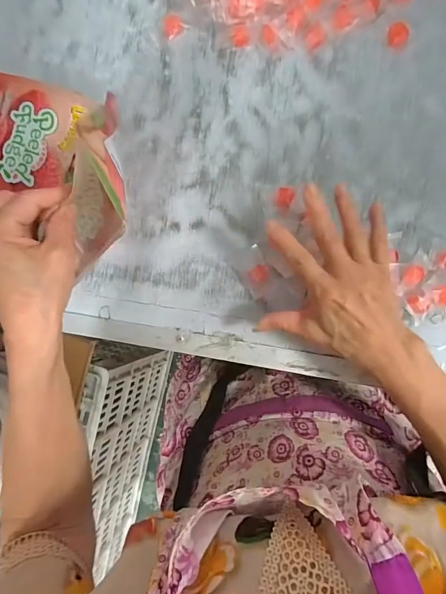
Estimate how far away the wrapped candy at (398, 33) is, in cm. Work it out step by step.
Edges: (398, 21), (398, 48)
True size: about 2.9 cm
Size in the image = 48 - 21 = 27 px
Focal length: about 350 px
Distance from the camera = focal length * true size / size in the image = 350 * 2.9 / 27 = 37.6 cm
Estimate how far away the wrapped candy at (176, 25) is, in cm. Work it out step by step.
Edges: (161, 26), (188, 26)
True size: about 3.2 cm
Size in the image = 188 - 161 = 27 px
Distance from the camera = focal length * true size / size in the image = 350 * 3.2 / 27 = 41.5 cm
